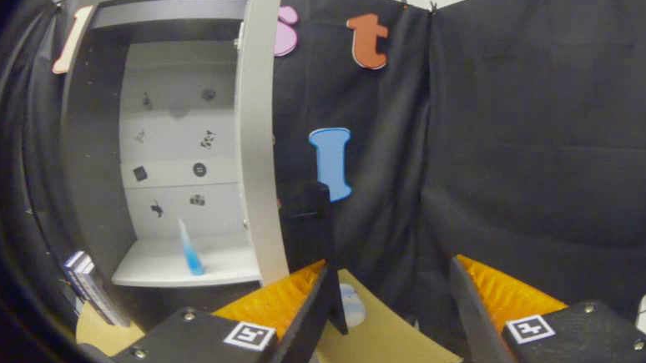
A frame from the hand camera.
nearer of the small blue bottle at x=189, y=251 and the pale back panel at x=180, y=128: the small blue bottle
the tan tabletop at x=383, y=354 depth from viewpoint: 0.587 meters
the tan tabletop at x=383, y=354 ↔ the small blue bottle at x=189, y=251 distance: 0.557 meters
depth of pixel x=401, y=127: 1.216 meters
